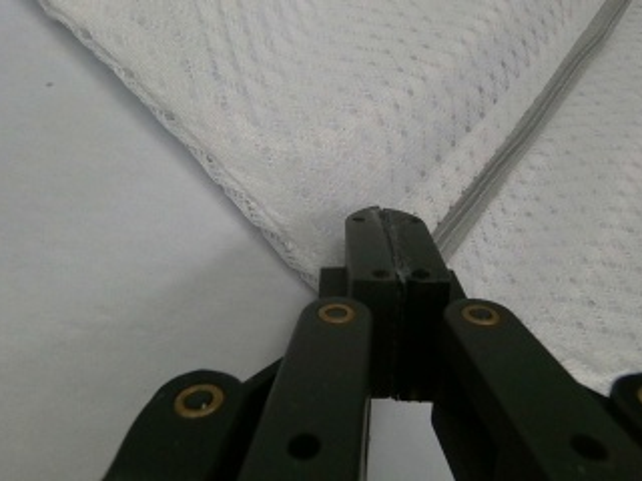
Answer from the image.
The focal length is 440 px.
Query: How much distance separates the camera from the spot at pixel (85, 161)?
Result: The picture puts the spot at pixel (85, 161) at a depth of 10.0cm.
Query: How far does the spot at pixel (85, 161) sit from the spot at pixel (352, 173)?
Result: The distance separating the spot at pixel (352, 173) and the spot at pixel (85, 161) is roughly 6.6cm.
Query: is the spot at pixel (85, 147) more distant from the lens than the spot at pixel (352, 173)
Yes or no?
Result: No.
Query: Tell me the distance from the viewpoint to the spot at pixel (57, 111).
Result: Measured from the camera, the spot at pixel (57, 111) is 10.0cm away.
